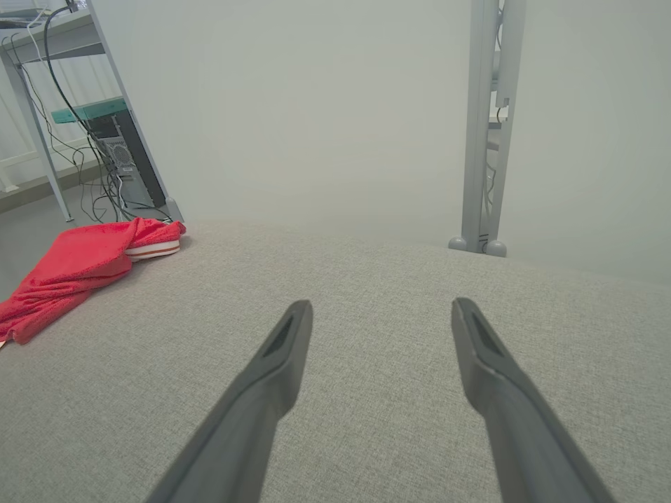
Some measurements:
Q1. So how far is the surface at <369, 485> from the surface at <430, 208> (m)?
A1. approximately 0.594 metres

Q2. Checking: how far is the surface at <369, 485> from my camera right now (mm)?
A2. approximately 189 millimetres

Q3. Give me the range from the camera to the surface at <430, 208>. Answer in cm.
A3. approximately 70.9 centimetres

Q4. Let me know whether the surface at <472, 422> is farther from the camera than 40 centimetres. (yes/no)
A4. no

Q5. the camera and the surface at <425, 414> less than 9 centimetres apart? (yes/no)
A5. no

